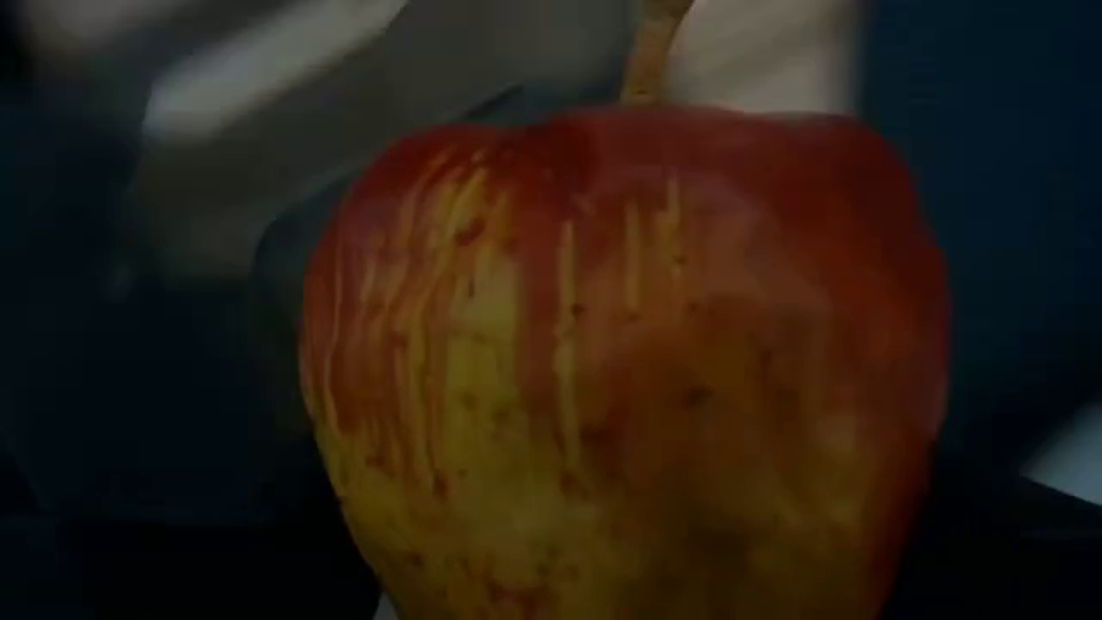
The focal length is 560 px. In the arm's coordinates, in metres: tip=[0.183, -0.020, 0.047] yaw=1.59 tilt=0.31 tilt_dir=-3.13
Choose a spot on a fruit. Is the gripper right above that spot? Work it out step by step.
Fruit: pixel (622, 343)
Spot straight below the gripper: (606, 411)
Offset right in the image ≈ -0.004 m
Offset up in the image ≈ 0.018 m
Image right, in the arm's axes = (cos(yaw), sin(yaw)) = (cos(1.59), sin(1.59)) = (-0.019, 1.000)
Image up, in the arm's axes = (-sin(yaw), cos(yaw)) = (-1.000, -0.019)
Move = offset right · image right + offset up · image up = -0.004 · (-0.019, 1.000) + 0.018 · (-1.000, -0.019) = (-0.018, -0.004) m
New position = tip + move = (0.183, -0.020) + (-0.018, -0.004) = (0.165, -0.024) m
Distance to move = √((-0.018)² + (-0.004)²) = 0.018 m
Lined up (within 0.02 m)? 0.018 < 0.02, so yes
